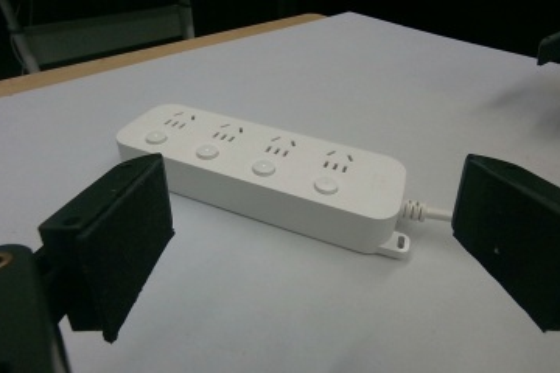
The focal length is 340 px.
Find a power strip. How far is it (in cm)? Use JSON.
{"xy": [316, 187], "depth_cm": 20.8}
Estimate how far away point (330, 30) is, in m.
0.592
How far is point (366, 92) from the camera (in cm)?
39.7
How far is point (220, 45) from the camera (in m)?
0.492
